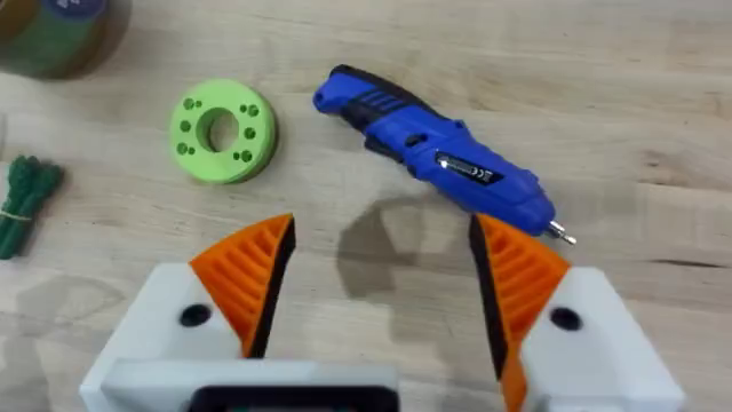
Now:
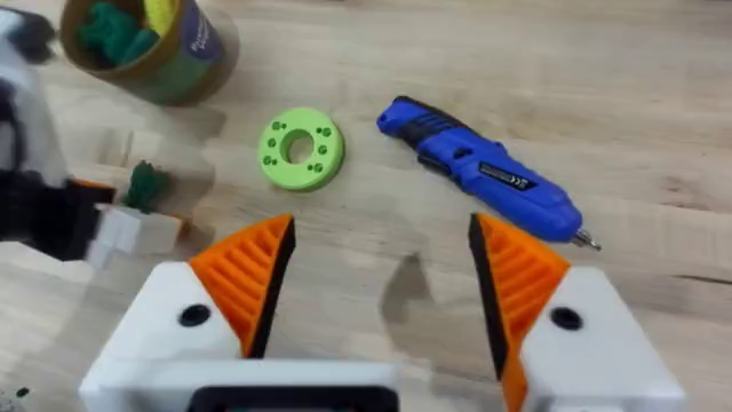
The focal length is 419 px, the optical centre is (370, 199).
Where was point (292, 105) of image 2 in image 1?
[206, 75]
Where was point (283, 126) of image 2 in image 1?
[197, 104]
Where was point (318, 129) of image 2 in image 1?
[242, 107]
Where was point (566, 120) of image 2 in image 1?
[537, 86]
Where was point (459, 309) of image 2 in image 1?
[421, 311]
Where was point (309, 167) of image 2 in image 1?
[235, 156]
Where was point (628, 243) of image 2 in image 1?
[603, 227]
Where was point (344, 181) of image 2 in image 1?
[280, 168]
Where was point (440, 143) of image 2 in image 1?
[391, 127]
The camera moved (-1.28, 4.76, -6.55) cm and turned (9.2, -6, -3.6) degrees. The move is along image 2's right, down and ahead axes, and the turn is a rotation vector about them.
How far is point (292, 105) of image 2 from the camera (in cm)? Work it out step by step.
Match in image 1: (206, 75)
Lens distortion: small
With the camera's turn undone = (206, 75) rotated by (-9.2, 6, 3.6) degrees = (265, 140)
Parallax in y = 140 - 105 = 35 px
Pixels from centre = 140 - 199 = -59 px
Depth = (focal length * move down - pixels from centre * move ahead) / parallax = (419 * 4.76 - (-59) * (-6.55)) / 35 = (1994.44 - 386.45) / 35 = 1607.99 / 35 = 45.9 cm
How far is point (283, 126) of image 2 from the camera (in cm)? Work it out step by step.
Match in image 1: (197, 104)
Lens distortion: small
With the camera's turn undone = (197, 104) rotated by (-9.2, 6, 3.6) degrees = (254, 166)
Parallax in y = 166 - 126 = 40 px
Pixels from centre = 166 - 199 = -33 px
Depth = (focal length * move down - pixels from centre * move ahead) / parallax = (419 * 4.76 - (-33) * (-6.55)) / 40 = (1994.44 - 216.15) / 40 = 1778.29 / 40 = 44.5 cm
